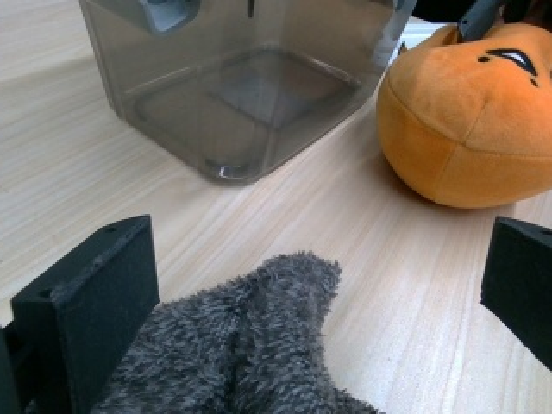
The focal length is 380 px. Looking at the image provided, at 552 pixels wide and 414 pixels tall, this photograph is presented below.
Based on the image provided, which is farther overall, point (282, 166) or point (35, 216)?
point (282, 166)

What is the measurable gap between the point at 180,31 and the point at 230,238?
0.103m

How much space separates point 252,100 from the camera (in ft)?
0.608

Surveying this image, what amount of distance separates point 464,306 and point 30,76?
12.85 inches

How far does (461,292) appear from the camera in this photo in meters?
0.198

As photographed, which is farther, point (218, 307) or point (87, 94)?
point (87, 94)

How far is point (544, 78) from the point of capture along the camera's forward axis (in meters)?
0.183

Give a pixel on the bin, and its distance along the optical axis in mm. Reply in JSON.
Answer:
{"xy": [240, 78], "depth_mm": 174}

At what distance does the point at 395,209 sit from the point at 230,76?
13.1cm

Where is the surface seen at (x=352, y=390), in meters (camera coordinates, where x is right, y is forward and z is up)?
(0.032, 0.155, -0.077)

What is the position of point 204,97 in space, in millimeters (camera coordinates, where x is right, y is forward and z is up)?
(-36, 187, 55)

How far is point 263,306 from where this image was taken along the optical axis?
0.457 ft

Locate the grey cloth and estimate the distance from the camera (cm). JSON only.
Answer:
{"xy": [244, 345], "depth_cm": 13.1}

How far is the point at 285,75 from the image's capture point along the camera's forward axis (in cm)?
18.9

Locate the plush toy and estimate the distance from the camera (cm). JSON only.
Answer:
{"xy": [485, 121], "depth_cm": 18.1}

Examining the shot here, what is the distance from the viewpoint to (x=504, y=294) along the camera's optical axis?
0.082 m

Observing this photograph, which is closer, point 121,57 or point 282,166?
point 121,57

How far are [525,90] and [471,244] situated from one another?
93 millimetres

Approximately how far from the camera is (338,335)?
0.562 feet

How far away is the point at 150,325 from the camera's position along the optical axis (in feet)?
0.468
